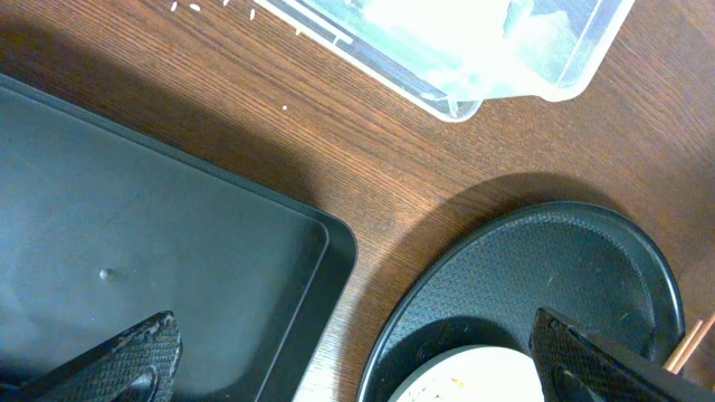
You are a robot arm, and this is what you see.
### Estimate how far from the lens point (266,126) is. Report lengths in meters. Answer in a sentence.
From the viewpoint of this photo, point (266,126) is 0.247 meters away.

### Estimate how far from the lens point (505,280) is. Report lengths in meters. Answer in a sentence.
From the viewpoint of this photo, point (505,280) is 0.319 meters away.

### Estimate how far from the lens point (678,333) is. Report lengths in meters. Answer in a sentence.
From the viewpoint of this photo, point (678,333) is 0.381 meters away.

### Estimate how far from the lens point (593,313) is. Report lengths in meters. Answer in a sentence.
From the viewpoint of this photo, point (593,313) is 0.358 meters away.

